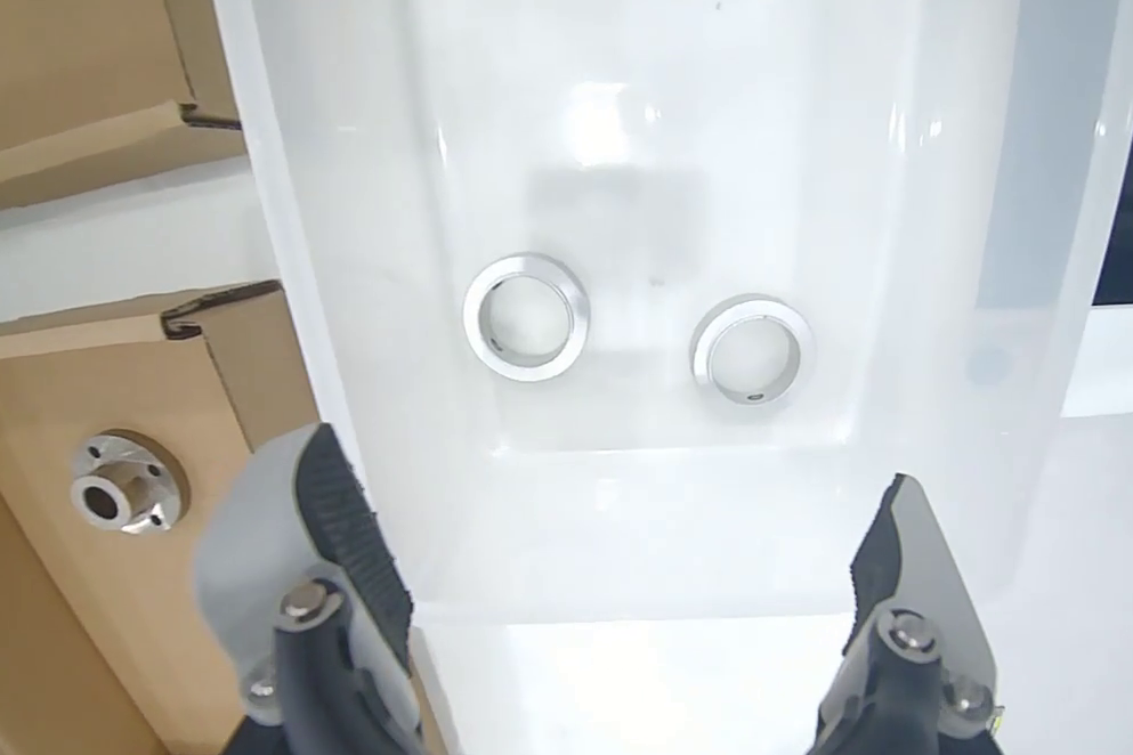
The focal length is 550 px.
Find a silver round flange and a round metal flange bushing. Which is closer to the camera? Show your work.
Silver round flange: pixel (551, 273), depth ≈ 20.5 cm
Round metal flange bushing: pixel (130, 486), depth ≈ 24.7 cm
Comparison: 20.5 < 24.7
Closer: silver round flange
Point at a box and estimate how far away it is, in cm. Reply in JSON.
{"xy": [59, 34], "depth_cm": 18.1}
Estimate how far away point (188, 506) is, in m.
0.269
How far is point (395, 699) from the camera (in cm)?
8.1
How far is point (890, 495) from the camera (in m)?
0.113
